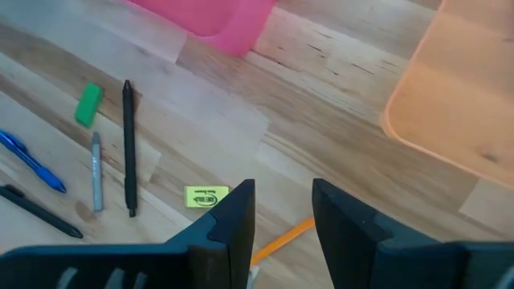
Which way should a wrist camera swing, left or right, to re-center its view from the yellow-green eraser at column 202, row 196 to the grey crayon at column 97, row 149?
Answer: left
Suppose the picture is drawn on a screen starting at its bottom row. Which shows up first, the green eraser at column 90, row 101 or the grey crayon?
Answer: the grey crayon
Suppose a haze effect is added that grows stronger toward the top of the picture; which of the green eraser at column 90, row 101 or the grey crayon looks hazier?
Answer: the green eraser
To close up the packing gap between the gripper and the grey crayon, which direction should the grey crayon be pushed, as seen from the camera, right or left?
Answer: right
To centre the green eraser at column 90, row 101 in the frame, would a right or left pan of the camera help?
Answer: left
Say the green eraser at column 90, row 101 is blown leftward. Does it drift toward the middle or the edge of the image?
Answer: the edge
